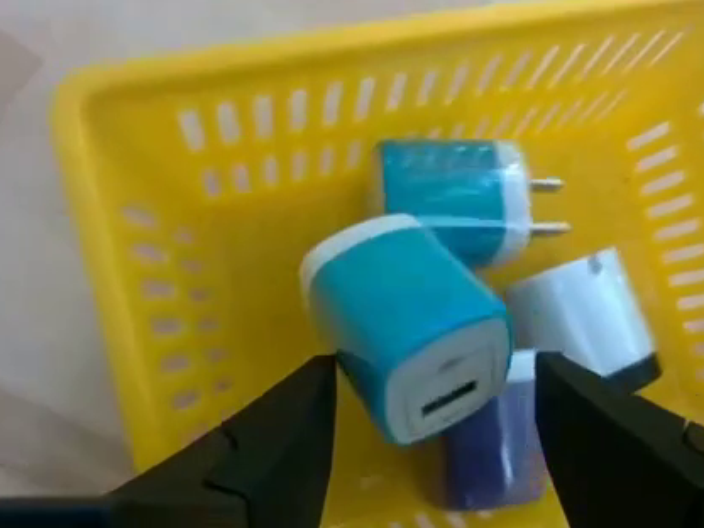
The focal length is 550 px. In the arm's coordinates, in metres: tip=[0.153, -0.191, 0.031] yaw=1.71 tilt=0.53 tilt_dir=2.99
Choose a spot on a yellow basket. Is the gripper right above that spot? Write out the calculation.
Yellow basket: pixel (655, 90)
Where the gripper would land: (447, 382)
Gap right in the image: about 0.067 m
Gap up in the image: about 0.080 m
Image right, in the arm's axes = (cos(yaw), sin(yaw)) = (cos(1.71), sin(1.71)) = (-0.139, 0.990)
Image up, in the arm's axes = (-sin(yaw), cos(yaw)) = (-0.990, -0.139)
Move = gap right * image right + gap up * image up = 0.067 * (-0.139, 0.990) + 0.080 * (-0.990, -0.139) = (-0.089, 0.055) m
Goal = tip + move = (0.153, -0.191) + (-0.089, 0.055) = (0.064, -0.136) m
Length of the move = sqrt((-0.089)^2 + 0.055^2) = 0.105 m
Lined up (within 0.02 m)? 0.105 >= 0.02, so no
